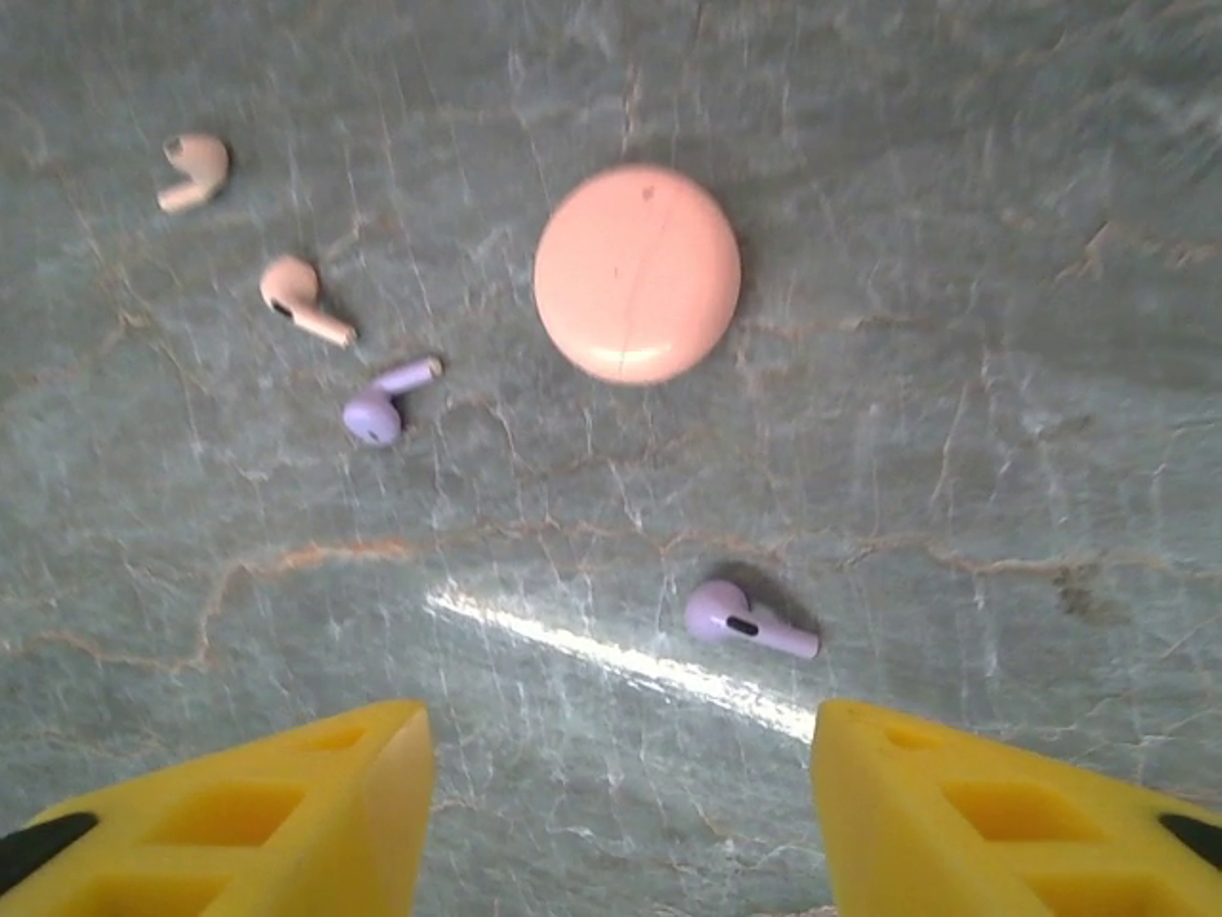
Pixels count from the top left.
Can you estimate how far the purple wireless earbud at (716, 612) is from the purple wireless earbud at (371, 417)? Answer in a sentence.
Measured in 3D, the distance from the purple wireless earbud at (371, 417) to the purple wireless earbud at (716, 612) is 11.0 centimeters.
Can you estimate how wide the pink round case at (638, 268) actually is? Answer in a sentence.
In reality, the pink round case at (638, 268) is 4.8 centimeters wide.
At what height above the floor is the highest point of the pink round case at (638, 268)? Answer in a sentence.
The top of the pink round case at (638, 268) is 2.2 centimeters above the floor.
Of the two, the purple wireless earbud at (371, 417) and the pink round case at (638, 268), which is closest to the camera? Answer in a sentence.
In this photo, of the purple wireless earbud at (371, 417) and the pink round case at (638, 268), the one closer to the camera is the pink round case.
